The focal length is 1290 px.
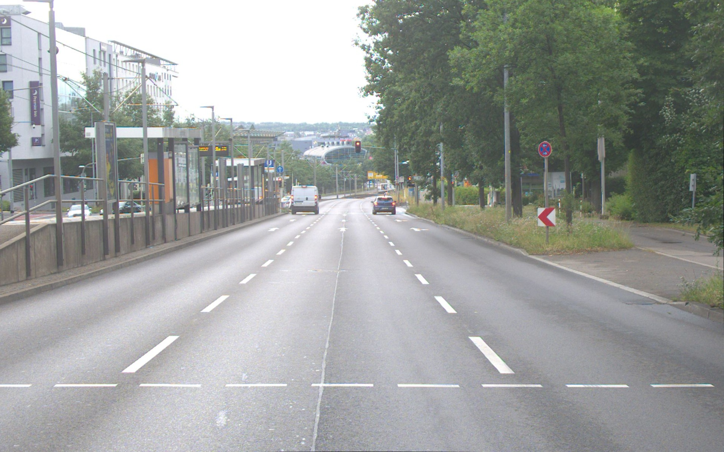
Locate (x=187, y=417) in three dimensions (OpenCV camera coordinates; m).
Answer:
(-1.23, 1.39, 9.22)

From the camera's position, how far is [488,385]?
1078 centimetres

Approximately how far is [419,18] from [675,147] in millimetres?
11529

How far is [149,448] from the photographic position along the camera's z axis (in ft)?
26.4

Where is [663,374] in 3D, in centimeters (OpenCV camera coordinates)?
(275, 137, 1167)

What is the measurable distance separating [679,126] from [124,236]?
2513cm

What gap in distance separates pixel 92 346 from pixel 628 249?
78.5 ft

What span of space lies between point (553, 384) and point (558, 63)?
25645 mm

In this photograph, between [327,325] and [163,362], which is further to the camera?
[327,325]

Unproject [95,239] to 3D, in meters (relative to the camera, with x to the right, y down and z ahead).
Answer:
(-5.51, 0.38, 27.00)

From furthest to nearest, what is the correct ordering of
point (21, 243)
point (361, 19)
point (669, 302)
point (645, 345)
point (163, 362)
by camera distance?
point (361, 19), point (21, 243), point (669, 302), point (645, 345), point (163, 362)

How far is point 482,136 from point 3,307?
106ft

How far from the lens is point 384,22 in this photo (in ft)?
159

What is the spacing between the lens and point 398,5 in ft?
147

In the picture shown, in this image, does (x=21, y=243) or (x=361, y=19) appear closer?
(x=21, y=243)

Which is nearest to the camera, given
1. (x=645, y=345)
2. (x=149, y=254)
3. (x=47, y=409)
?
(x=47, y=409)

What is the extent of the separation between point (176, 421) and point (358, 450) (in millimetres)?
1688

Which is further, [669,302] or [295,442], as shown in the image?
[669,302]

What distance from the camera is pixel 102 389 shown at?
10.5 m

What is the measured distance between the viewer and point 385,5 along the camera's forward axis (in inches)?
1759

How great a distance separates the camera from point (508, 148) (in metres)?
46.7

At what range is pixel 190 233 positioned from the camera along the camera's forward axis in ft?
138

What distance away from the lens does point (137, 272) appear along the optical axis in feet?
86.4
